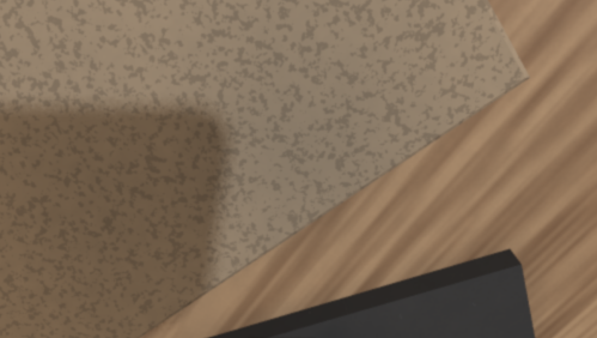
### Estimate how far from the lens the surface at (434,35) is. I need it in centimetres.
8.3cm

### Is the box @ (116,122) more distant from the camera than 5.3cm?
yep

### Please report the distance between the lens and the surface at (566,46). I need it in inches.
4.3in

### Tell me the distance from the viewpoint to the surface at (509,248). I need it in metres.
0.127m

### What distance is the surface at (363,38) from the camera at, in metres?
0.083m

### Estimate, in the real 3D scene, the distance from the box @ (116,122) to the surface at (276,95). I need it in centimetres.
2.6cm

